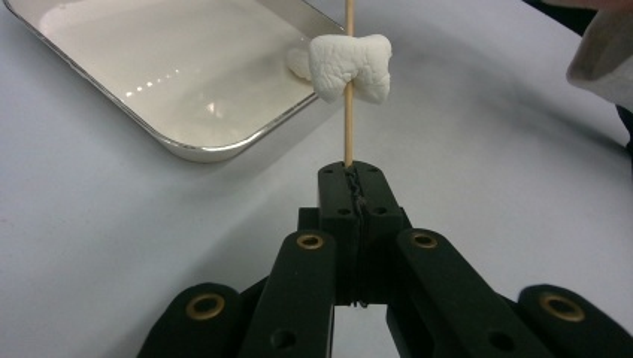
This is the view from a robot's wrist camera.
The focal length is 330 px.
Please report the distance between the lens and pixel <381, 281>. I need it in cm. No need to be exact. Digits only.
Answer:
8
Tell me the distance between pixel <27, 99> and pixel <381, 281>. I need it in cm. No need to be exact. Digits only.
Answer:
18
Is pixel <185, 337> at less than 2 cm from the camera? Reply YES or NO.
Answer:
NO
